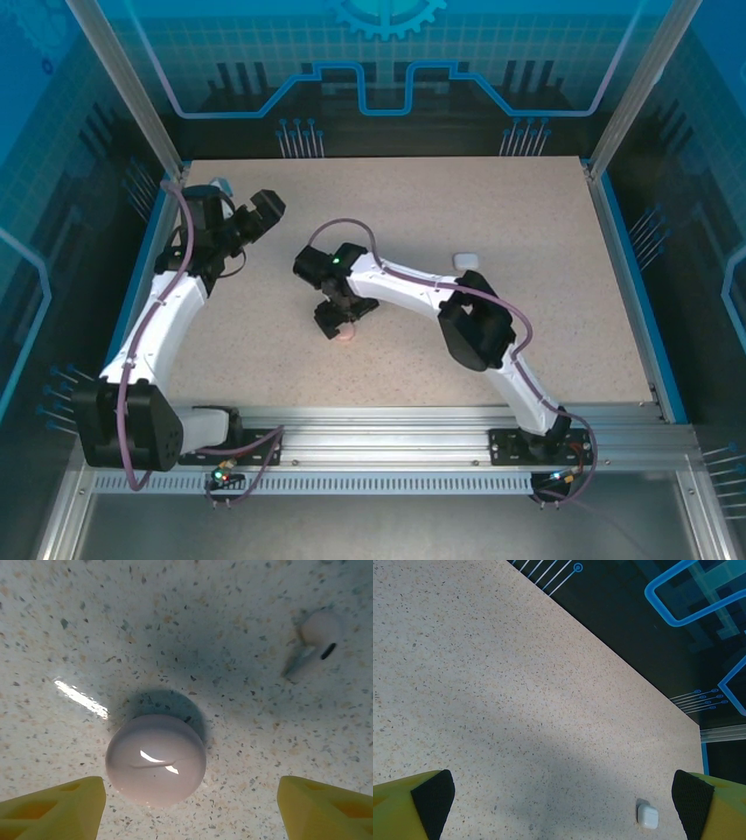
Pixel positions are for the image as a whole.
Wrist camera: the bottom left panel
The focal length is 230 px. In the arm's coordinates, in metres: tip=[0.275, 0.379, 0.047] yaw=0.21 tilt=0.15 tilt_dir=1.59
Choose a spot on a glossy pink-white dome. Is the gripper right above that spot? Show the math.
Glossy pink-white dome: at (156, 767)
Where the gripper would land: (189, 766)
Offset right in the image ≈ -0.015 m
Offset up in the image ≈ 0.001 m
Image right, in the arm's axes = (cos(yaw), sin(yaw)) = (cos(0.21), sin(0.21)) = (0.978, 0.208)
Image up, in the arm's axes = (-sin(yaw), cos(yaw)) = (-0.208, 0.978)
Move = offset right * image right + offset up * image up = -0.015 * (0.978, 0.208) + 0.001 * (-0.208, 0.978) = (-0.015, -0.002) m
Target = tip + move = (0.275, 0.379) + (-0.015, -0.002) = (0.260, 0.377) m
Length of the move = sqrt((-0.015)^2 + (-0.002)^2) = 0.015 m
Lined up (within 0.02 m)? 0.015 < 0.02, so yes
